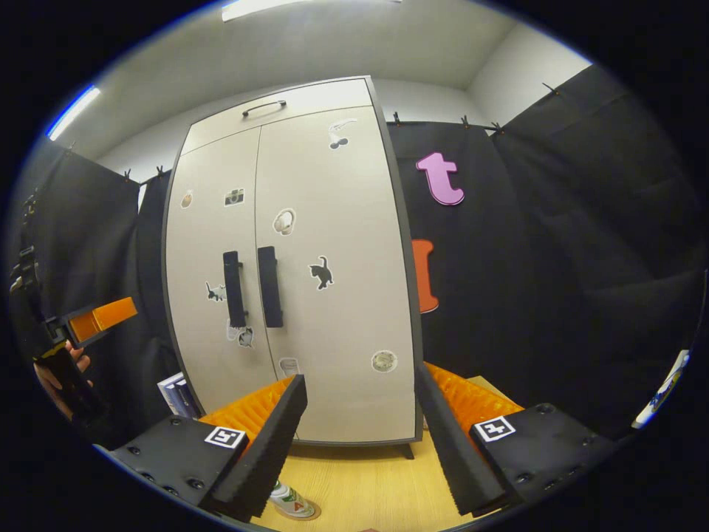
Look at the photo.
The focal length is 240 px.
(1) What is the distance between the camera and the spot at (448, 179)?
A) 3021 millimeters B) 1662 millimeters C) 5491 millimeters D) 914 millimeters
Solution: D)
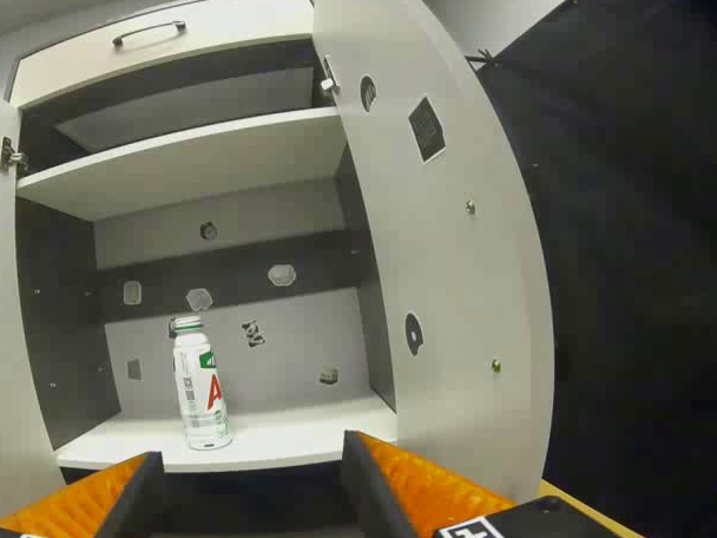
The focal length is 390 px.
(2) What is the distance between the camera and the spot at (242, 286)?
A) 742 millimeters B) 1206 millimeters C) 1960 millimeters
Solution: A)
